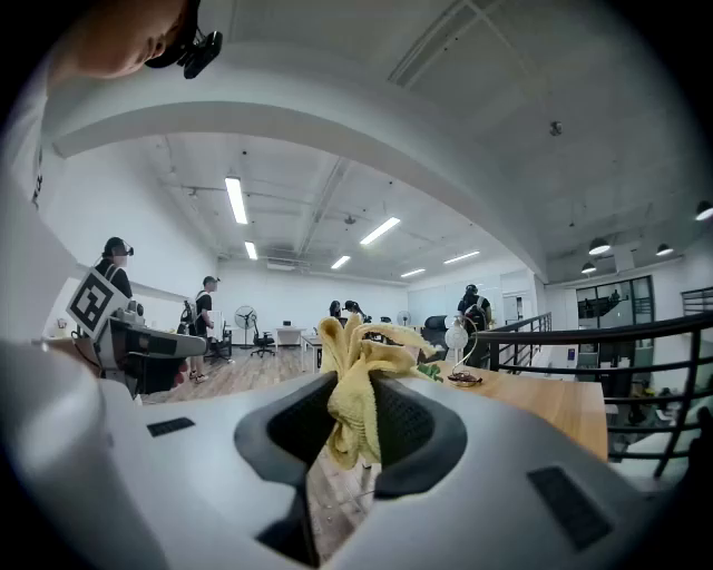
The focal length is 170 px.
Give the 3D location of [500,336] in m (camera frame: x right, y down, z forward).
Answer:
(1.020, 0.336, 0.936)

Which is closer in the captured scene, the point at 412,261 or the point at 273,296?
the point at 273,296

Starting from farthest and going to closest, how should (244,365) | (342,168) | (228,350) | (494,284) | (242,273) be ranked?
(242,273) > (494,284) > (228,350) > (244,365) > (342,168)

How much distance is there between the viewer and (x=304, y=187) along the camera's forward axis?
8.816 feet

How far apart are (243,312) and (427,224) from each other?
20.367 feet

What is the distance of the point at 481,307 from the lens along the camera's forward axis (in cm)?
181.9

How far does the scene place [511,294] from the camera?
4.012 m

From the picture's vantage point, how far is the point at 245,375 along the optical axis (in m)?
2.533

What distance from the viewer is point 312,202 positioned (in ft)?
10.119

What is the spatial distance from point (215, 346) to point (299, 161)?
3.937m

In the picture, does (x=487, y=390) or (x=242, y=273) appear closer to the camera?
(x=487, y=390)

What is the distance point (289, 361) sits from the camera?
3.793m

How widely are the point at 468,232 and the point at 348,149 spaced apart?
16.814 ft

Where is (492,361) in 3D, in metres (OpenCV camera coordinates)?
(1.005, 0.529, 0.966)

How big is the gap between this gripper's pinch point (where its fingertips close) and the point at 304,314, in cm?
586.4

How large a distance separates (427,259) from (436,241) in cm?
137.4

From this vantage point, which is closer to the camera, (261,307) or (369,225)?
(369,225)

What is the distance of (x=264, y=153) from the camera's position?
1872mm

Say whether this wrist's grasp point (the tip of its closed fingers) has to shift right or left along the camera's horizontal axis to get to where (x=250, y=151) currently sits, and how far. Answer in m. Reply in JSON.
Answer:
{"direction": "left", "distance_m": 1.506}

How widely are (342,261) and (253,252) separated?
8.168 ft

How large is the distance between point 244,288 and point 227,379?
3544 millimetres

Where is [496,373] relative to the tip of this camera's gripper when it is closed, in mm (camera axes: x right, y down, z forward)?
(931, 502, 731)

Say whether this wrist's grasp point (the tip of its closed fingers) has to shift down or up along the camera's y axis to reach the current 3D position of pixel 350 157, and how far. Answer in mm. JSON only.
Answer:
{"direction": "up", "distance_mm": 915}

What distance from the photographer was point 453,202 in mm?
1313

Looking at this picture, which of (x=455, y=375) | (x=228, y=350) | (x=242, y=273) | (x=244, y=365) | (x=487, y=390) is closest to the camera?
(x=487, y=390)

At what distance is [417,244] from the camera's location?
17.590 feet

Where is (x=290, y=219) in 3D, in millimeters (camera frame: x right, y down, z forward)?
(-1539, -1643, 3698)
